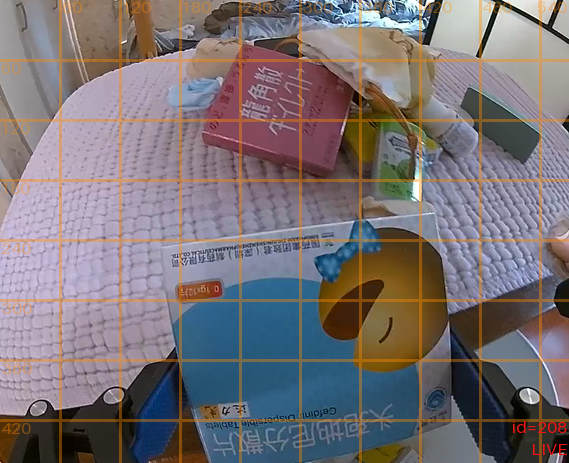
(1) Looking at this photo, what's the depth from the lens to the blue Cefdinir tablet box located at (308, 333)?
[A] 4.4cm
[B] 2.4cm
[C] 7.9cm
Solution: C
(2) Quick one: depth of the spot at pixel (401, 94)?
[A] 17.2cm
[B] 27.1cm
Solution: A
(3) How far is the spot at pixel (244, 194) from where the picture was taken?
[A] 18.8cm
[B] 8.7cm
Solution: A
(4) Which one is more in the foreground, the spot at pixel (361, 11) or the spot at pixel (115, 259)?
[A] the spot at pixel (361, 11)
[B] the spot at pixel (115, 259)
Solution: B
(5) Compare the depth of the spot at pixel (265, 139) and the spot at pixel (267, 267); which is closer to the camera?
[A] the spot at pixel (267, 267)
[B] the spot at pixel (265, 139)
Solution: A
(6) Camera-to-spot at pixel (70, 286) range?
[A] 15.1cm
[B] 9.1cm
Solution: A
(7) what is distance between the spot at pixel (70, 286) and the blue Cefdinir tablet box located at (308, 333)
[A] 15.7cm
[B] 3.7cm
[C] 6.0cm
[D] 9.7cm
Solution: A
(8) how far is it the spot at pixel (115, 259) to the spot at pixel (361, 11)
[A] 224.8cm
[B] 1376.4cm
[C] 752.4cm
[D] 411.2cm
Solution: A
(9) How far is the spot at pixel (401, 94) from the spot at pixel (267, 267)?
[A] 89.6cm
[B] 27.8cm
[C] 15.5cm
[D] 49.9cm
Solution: C
